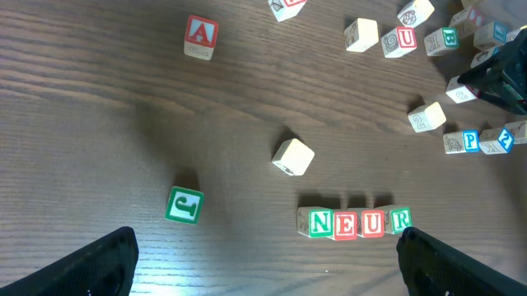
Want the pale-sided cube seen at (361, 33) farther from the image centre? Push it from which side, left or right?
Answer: Left.
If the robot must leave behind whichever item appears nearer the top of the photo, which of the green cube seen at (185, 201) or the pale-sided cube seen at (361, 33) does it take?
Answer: The green cube.
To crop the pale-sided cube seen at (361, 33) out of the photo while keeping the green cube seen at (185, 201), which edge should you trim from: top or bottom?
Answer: Top.
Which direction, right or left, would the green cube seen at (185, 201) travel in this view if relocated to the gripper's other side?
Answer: Right.
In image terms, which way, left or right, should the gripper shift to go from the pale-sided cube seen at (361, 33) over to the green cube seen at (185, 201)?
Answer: Left.
